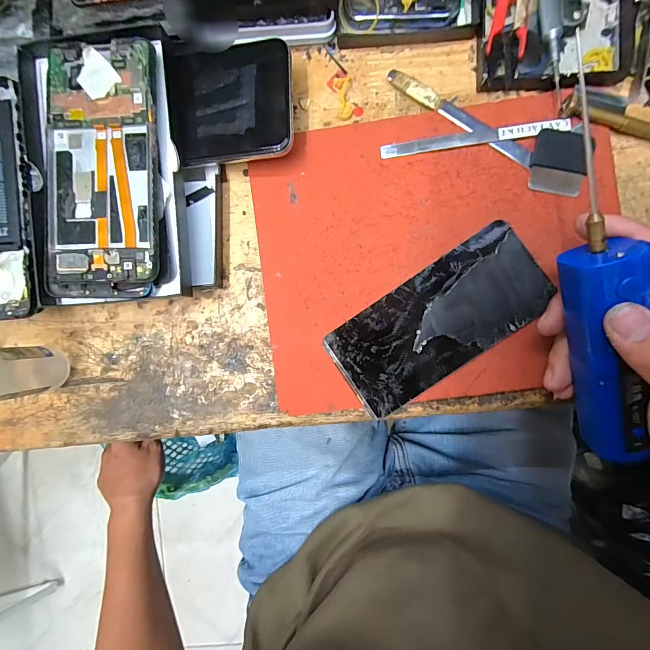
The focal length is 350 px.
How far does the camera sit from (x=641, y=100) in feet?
0.811

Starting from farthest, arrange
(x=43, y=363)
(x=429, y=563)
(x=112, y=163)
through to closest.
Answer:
(x=429, y=563) → (x=43, y=363) → (x=112, y=163)

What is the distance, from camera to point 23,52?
23.2 centimetres

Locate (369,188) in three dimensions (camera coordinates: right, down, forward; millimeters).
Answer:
(32, -98, 254)

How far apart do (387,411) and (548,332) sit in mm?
113

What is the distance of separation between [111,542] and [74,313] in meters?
0.295

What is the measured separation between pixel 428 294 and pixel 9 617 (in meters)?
1.361

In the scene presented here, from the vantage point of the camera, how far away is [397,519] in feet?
1.132

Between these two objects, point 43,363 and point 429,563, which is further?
point 429,563

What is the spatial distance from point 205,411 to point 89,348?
100 mm

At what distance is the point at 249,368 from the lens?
263 millimetres

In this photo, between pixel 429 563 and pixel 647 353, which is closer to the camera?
pixel 647 353

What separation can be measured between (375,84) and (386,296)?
0.513 feet

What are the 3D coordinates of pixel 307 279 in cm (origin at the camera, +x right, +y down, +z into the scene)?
(-1.3, -3.3, 25.6)

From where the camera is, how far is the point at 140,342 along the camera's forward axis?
0.873 ft

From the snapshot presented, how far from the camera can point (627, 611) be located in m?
0.241

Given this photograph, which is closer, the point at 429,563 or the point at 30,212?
the point at 30,212

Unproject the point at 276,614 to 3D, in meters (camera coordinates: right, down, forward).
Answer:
(-0.048, 0.287, 0.349)

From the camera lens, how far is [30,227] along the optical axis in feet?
0.772

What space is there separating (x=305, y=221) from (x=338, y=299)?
2.44 inches

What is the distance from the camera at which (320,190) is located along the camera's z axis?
256mm

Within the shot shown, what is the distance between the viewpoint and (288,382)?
0.836ft

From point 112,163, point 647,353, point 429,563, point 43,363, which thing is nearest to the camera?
point 647,353
